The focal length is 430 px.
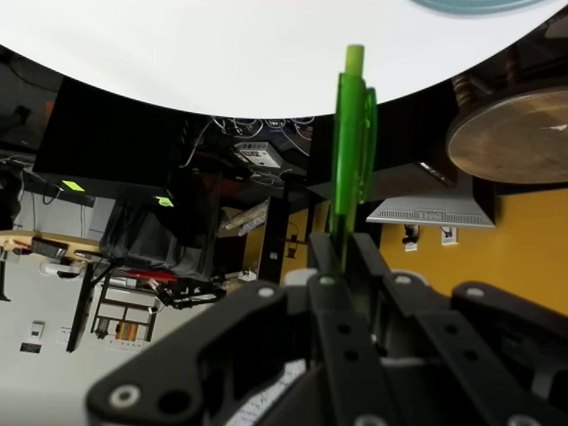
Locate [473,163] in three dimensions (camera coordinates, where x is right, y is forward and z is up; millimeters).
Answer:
(378, 896, 99)

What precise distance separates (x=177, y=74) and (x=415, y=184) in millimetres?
1077

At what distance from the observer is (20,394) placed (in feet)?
10.813

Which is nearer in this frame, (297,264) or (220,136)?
(220,136)

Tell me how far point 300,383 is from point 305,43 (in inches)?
14.60

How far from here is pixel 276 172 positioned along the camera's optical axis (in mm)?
2589

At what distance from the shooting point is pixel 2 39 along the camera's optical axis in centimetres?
44.8

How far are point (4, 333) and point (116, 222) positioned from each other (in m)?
2.311

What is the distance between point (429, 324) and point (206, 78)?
0.430 m

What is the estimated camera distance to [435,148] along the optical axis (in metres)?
1.285

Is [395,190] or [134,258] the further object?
[134,258]

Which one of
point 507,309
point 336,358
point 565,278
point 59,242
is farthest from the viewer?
point 59,242

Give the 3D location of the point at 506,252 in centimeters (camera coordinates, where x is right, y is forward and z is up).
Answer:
(82.3, 166.6, -14.6)

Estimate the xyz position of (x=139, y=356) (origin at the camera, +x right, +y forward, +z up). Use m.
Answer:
(-0.032, 0.095, -0.032)

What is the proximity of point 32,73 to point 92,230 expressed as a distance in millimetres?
1796

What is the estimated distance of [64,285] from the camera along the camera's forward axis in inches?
139.95

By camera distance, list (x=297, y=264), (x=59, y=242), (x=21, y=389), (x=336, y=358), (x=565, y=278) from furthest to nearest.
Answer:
(x=21, y=389), (x=297, y=264), (x=59, y=242), (x=565, y=278), (x=336, y=358)

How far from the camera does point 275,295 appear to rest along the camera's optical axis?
0.119m

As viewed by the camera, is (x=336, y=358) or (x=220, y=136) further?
(x=220, y=136)

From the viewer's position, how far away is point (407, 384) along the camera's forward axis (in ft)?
0.298

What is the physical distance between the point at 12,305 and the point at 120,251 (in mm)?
2252

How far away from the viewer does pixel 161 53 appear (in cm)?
44.3

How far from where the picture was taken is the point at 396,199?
1698 mm
